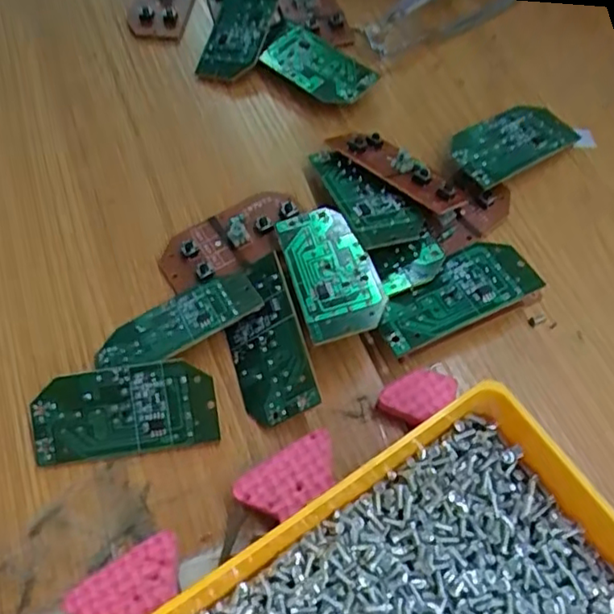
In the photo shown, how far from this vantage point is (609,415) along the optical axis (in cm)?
21.7

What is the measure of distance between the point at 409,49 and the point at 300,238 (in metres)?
0.12

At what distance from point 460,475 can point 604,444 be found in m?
0.07

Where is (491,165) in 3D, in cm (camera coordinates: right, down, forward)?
(7.5, -5.8, 25.3)

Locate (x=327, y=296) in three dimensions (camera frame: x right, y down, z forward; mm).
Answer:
(7, -3, 215)

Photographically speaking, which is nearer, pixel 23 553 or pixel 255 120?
pixel 23 553

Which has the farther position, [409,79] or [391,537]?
[409,79]

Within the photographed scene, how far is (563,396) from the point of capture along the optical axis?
0.22m

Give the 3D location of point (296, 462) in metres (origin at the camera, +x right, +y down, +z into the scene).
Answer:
(-0.003, 0.049, 0.198)

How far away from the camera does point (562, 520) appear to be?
0.17 meters

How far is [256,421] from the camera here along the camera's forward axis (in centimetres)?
21.3

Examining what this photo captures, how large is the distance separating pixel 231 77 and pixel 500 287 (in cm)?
16.4

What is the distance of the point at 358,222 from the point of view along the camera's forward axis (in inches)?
9.21

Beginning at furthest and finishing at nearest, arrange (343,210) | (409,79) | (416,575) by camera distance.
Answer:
(409,79), (343,210), (416,575)

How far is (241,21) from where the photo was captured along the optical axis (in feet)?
0.98

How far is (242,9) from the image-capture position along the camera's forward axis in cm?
30.0

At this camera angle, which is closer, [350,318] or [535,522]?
[535,522]

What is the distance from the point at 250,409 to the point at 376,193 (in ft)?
0.32

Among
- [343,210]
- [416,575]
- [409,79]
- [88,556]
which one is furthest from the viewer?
[409,79]

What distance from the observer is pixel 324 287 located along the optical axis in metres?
0.22

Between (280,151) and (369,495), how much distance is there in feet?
0.53

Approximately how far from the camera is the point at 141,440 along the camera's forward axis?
0.683ft
